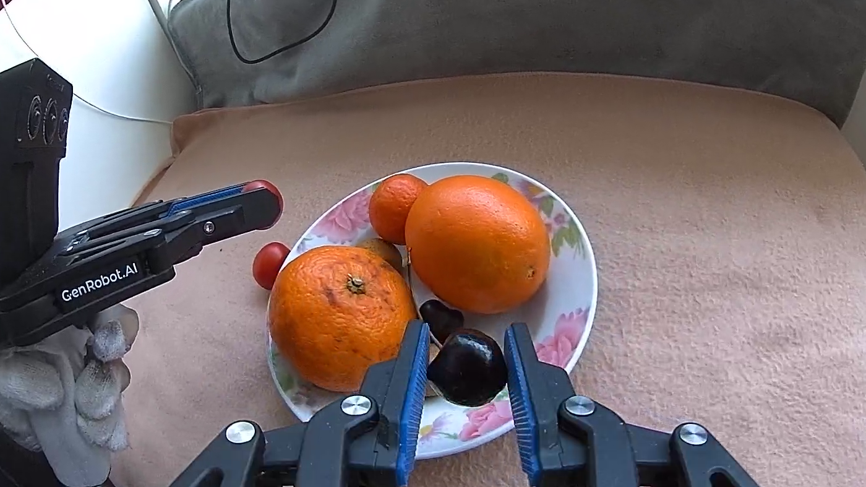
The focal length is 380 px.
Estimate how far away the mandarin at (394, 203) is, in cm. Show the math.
Physical size ≈ 4.0 cm
Edge pixels: (381, 238), (406, 173)
Size in pixels = √((406 − 381)² + (238 − 173)²) = 70 px
Distance from the camera = focal length × physical size / size in pixels = 380 × 4.0 / 70 = 21.7 cm
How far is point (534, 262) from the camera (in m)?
0.165
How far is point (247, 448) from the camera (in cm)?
5.9
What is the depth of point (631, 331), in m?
0.176
